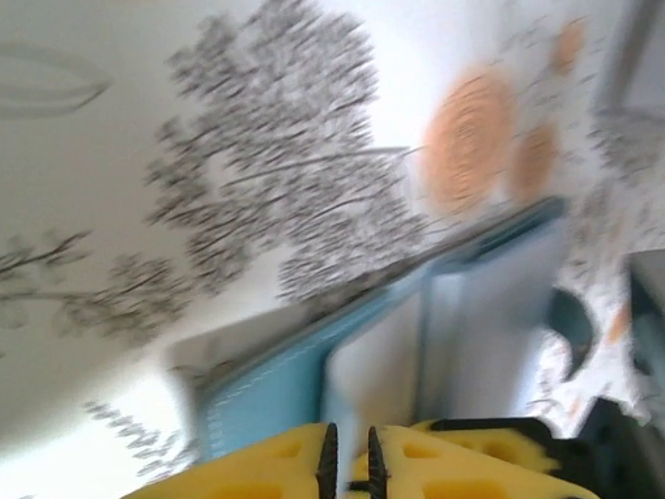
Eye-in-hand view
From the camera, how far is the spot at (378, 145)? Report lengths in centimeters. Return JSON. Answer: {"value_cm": 12.0}
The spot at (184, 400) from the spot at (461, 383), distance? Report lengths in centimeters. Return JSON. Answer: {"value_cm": 11.2}
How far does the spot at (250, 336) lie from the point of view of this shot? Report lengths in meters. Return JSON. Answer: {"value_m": 0.114}
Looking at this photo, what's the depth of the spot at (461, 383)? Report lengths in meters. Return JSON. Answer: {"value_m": 0.185}
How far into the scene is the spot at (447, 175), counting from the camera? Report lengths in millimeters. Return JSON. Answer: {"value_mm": 143}
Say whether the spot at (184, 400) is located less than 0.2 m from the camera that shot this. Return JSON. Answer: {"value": true}
